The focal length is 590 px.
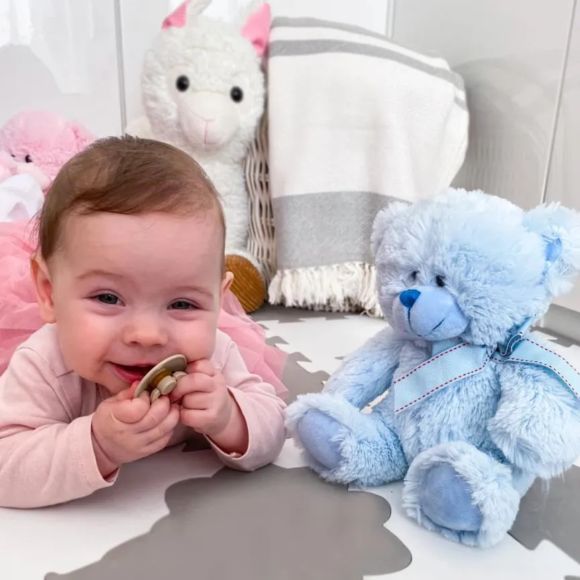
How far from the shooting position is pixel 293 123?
3.78 feet

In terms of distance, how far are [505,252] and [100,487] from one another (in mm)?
396

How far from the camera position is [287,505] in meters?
0.54

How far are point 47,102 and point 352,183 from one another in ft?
2.76

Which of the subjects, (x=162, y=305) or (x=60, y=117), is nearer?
(x=162, y=305)

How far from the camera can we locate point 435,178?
1195mm

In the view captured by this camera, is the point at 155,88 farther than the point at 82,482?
Yes

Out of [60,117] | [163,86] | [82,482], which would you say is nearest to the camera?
[82,482]

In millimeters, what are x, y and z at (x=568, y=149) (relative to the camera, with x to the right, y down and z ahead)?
(502, -254, 1069)

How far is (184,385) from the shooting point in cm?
50

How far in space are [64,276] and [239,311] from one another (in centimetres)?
39

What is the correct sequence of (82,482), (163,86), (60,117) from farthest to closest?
(60,117)
(163,86)
(82,482)

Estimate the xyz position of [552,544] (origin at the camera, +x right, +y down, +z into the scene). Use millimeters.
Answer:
(219, 211, 494)

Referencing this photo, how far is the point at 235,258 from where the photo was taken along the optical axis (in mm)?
1138

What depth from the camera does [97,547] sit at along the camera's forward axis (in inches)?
18.6

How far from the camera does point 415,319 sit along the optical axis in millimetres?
518

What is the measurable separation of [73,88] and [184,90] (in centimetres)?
54

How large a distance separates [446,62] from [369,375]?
94 centimetres

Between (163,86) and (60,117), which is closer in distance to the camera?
(163,86)

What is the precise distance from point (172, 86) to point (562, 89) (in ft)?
2.35

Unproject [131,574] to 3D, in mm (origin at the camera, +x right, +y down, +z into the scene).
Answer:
(-119, 212, 443)

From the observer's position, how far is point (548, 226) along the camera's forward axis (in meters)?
0.52

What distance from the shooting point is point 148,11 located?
1.49 m
